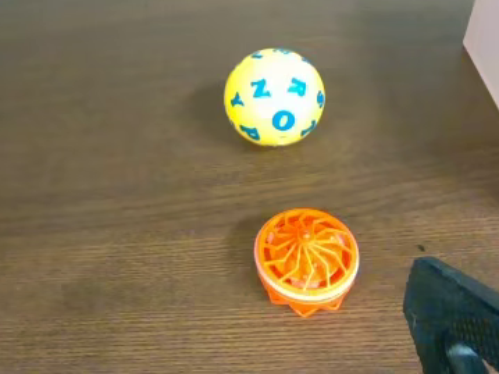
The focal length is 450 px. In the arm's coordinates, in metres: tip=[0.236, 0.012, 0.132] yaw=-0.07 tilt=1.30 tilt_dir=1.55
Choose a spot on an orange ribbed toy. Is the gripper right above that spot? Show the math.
Orange ribbed toy: pixel (303, 248)
Where the gripper would land: below the image
Error right in the image ≈ 0.037 m
Error up in the image ≈ 0.078 m
Image right, in the arm's axes = (cos(yaw), sin(yaw)) = (cos(-0.07), sin(-0.07)) = (0.998, -0.070)
Image up, in the arm's axes = (-sin(yaw), cos(yaw)) = (0.070, 0.998)
Move = error right × image right + error up × image up = 0.037 × (0.998, -0.070) + 0.078 × (0.070, 0.998) = (0.042, 0.075) m
Target = tip + move = (0.236, 0.012) + (0.042, 0.075) = (0.278, 0.087) m
Distance to move = √(0.042² + 0.075²) = 0.086 m
Lined up (within 0.02 m)? 0.086 ≥ 0.02, so no
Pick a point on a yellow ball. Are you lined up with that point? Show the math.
Yellow ball: pixel (273, 84)
Where the gripper would land: below the image
Error right in the image ≈ 0.034 m
Error up in the image ≈ 0.172 m
Image right, in the arm's axes = (cos(yaw), sin(yaw)) = (cos(-0.07), sin(-0.07)) = (0.998, -0.070)
Image up, in the arm's axes = (-sin(yaw), cos(yaw)) = (0.070, 0.998)
Move = error right × image right + error up × image up = 0.034 × (0.998, -0.070) + 0.172 × (0.070, 0.998) = (0.046, 0.169) m
Target = tip + move = (0.236, 0.012) + (0.046, 0.169) = (0.282, 0.181) m
Distance to move = √(0.046² + 0.169²) = 0.175 m
Lined up (within 0.02 m)? 0.175 ≥ 0.02, so no
